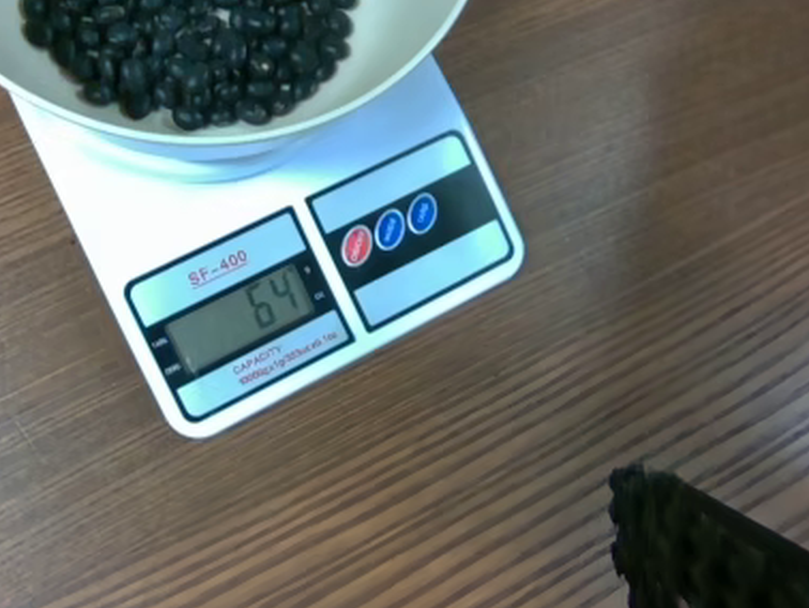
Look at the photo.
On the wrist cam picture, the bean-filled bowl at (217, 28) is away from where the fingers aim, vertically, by 1.5 inches up.
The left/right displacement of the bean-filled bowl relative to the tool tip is 1.2 inches left.
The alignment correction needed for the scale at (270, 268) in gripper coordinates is 0.5 inches left and 1.7 inches down.
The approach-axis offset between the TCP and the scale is 6.1 inches.
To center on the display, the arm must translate left.
